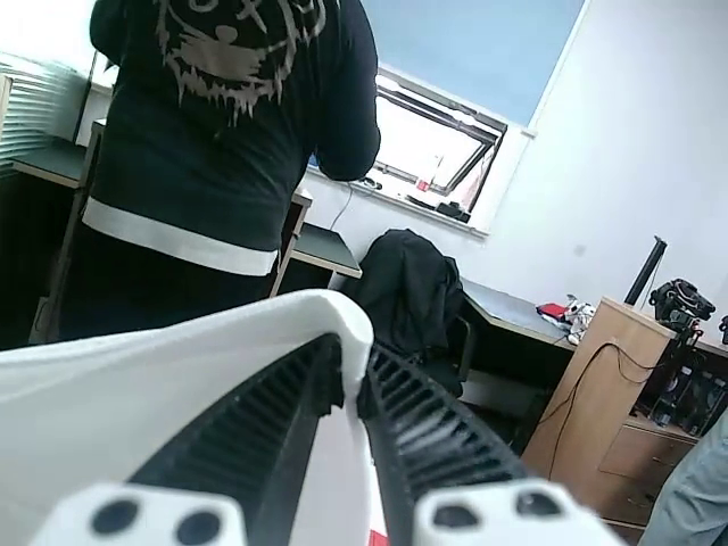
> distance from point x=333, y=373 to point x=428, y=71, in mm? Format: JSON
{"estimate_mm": 2327}
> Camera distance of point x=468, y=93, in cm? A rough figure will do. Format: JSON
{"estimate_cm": 230}
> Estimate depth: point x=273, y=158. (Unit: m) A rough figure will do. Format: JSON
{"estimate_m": 0.78}
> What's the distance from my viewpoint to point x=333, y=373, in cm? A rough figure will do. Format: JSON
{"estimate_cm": 13}
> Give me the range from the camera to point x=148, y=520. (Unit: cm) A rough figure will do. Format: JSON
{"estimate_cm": 7}
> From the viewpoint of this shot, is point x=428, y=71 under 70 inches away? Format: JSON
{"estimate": false}
